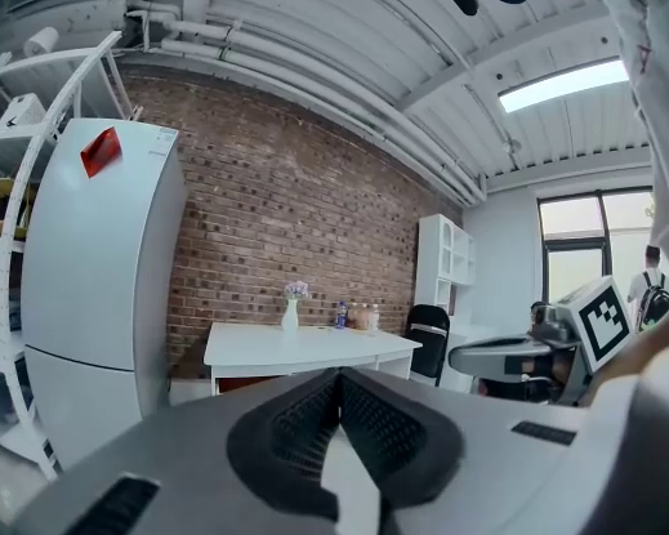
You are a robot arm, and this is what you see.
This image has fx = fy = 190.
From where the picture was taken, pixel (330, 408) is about nine centimetres away.
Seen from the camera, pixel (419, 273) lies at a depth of one hundred ninety centimetres.
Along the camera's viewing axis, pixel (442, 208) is two hundred forty-one centimetres out.
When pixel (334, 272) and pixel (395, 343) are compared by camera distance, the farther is pixel (334, 272).
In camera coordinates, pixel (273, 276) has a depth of one hundred twenty-seven centimetres.
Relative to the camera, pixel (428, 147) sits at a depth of one hundred sixty-three centimetres.
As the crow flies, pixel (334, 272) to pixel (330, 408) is one hundred forty-two centimetres.
